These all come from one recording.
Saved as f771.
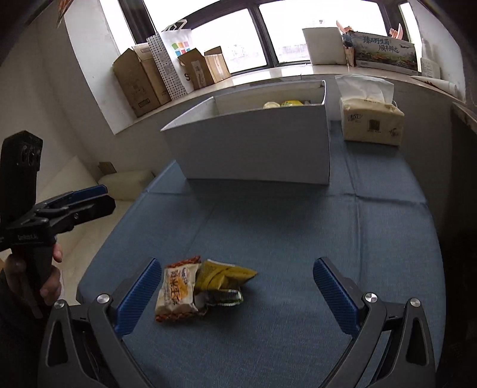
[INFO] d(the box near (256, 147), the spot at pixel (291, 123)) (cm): 6.5
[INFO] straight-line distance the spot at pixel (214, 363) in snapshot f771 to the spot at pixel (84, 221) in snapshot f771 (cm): 17.6
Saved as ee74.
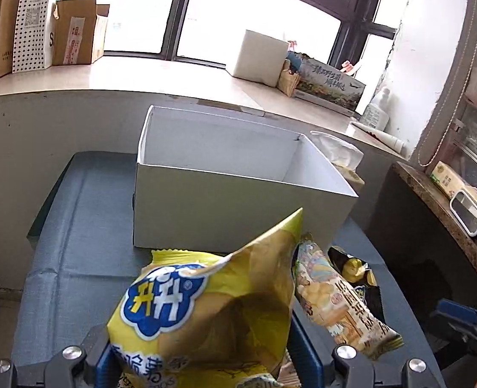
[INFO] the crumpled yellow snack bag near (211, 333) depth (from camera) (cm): 7.1
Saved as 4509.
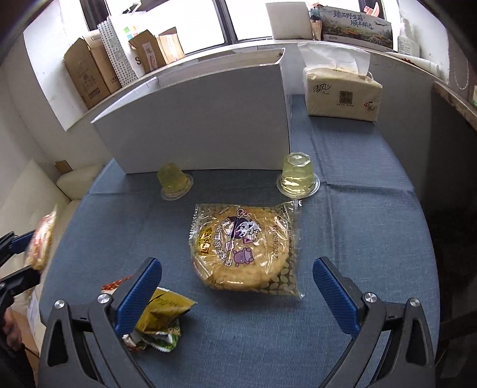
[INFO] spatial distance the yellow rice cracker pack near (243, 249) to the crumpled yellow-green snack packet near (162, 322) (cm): 8.3
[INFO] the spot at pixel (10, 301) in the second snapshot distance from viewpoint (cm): 61.5
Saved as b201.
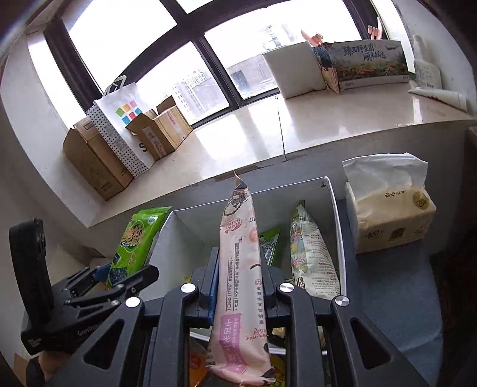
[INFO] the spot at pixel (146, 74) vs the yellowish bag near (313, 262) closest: yellowish bag near (313, 262)
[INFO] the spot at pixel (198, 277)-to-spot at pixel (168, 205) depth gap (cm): 34.1
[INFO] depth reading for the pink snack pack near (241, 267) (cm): 8.6
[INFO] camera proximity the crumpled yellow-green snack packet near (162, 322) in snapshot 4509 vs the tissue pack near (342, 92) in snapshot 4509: crumpled yellow-green snack packet
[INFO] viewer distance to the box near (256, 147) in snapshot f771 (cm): 25.3
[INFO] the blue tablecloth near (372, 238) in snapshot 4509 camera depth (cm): 13.1
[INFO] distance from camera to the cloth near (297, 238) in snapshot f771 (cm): 20.4
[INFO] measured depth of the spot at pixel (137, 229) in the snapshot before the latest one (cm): 20.4
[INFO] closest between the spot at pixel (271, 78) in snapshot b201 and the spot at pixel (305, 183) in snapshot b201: spot at pixel (305, 183) in snapshot b201
